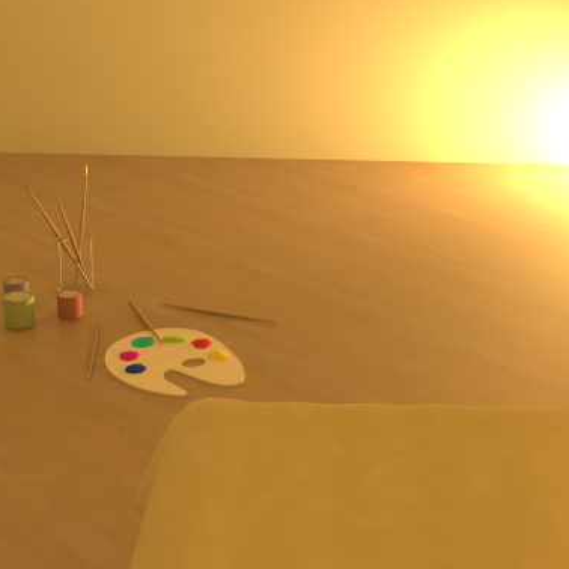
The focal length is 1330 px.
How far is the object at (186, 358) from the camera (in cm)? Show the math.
Opposite edges: (105, 362), (241, 362)
True size: about 31.4 cm
Size in the image = 241 - 105 = 136 px
Distance from the camera = focal length * true size / size in the image = 1330 * 31.4 / 136 = 307.1 cm
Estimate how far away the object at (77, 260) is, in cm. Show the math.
Opposite edges: (58, 233), (59, 290)
True size: about 14.7 cm
Size in the image = sqrt((59 - 58)^2 + (290 - 233)^2) = 57 px
Distance from the camera = focal length * true size / size in the image = 1330 * 14.7 / 57 = 343.0 cm
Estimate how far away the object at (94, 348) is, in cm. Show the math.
Opposite edges: (99, 323), (88, 380)
True size: about 13.6 cm
Size in the image = sqrt((99 - 88)^2 + (380 - 323)^2) = 58 px
Distance from the camera = focal length * true size / size in the image = 1330 * 13.6 / 58 = 311.9 cm
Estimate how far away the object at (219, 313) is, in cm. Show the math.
Opposite edges: (163, 304), (276, 322)
True size: about 28.6 cm
Size in the image = sqrt((276 - 163)^2 + (322 - 304)^2) = 114 px
Distance from the camera = focal length * true size / size in the image = 1330 * 28.6 / 114 = 333.7 cm
